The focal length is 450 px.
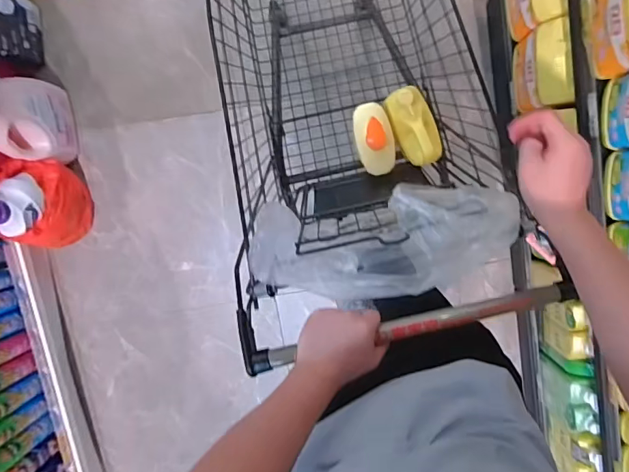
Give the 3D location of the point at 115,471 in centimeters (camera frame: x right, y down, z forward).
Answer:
(-61.7, 74.9, 152.4)

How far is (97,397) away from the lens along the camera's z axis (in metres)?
1.526

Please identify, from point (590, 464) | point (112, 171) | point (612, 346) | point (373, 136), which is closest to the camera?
point (612, 346)

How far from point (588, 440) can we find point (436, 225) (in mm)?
928

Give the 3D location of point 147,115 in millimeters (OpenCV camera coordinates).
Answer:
(-487, -361, 1456)

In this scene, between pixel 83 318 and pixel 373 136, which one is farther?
pixel 83 318

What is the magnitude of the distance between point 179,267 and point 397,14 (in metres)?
1.004

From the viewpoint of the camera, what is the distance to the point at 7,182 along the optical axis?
126.4 cm

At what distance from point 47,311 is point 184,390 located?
1.522ft

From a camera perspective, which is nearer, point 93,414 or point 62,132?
point 62,132

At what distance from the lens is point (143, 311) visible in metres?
1.526

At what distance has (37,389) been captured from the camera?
137.0cm

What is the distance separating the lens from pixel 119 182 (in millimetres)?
1485

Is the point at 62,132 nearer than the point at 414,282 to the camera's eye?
No

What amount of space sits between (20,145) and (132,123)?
0.969 feet

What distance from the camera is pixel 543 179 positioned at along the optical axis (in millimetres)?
464

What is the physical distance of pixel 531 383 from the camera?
4.313ft

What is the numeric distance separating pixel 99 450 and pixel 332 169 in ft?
3.903

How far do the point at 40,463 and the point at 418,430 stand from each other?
1.248m

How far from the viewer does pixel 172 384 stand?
1.544 m

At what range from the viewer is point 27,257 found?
4.598 feet

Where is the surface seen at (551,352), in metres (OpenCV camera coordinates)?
(0.673, 0.331, 1.184)

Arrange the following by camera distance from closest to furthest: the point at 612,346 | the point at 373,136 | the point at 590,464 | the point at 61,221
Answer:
the point at 612,346 < the point at 373,136 < the point at 590,464 < the point at 61,221
